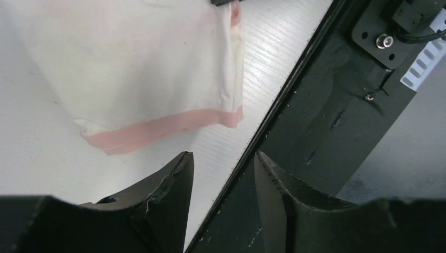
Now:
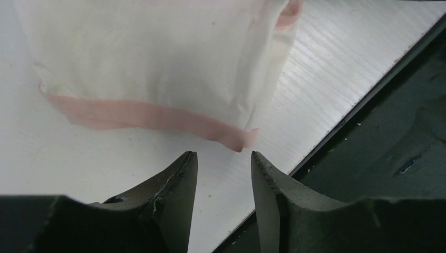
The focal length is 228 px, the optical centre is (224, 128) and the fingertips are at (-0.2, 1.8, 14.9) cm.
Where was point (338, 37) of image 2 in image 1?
[265, 29]
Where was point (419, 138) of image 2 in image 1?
[340, 97]
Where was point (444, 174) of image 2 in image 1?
[365, 122]
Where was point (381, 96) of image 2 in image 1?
[305, 68]
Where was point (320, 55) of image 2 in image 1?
[256, 44]
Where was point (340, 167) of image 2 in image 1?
[289, 129]
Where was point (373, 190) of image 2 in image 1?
[317, 143]
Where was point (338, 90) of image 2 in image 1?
[274, 68]
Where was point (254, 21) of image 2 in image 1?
[213, 30]
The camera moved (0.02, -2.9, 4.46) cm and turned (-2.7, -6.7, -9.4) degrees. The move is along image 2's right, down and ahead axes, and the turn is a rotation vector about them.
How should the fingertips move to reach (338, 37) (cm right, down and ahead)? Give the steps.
Same point in image 1: (265, 29)
Lens distortion: small
Without the rotation = (265, 29) rotated by (2.7, 6.7, 9.4) degrees = (312, 23)
Shift in x = 312 - 338 = -26 px
Pixels from centre = 312 - 224 = 88 px
Depth = (focal length · move right - pixels from centre · move ahead) / shift = (228 · 0.02 - 88 · 4.46) / (-26) = (4.56 - 392.48) / (-26) = -387.92 / (-26) = 14.9 cm
Right of the camera ≈ 7.7 cm
Down from the camera ≈ -6.0 cm
From the fingertips = (right, down, depth) - fingertips = (7.7, -6.0, 14.9) - (-0.2, 1.8, 14.9) = (7.9, -7.8, 0.0) cm
Between the fingers? no
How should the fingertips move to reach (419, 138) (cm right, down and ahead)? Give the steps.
Same point in image 1: (340, 97)
Lens distortion: too large to triangulate
Estimated depth ≈ 17.2 cm
Right of the camera ≈ 15.2 cm
Down from the camera ≈ 0.8 cm
From the fingertips = (right, down, depth) - fingertips = (15.2, 0.8, 17.2) - (-0.2, 1.8, 14.9) = (15.4, -1.0, 2.3) cm
Between the fingers? no
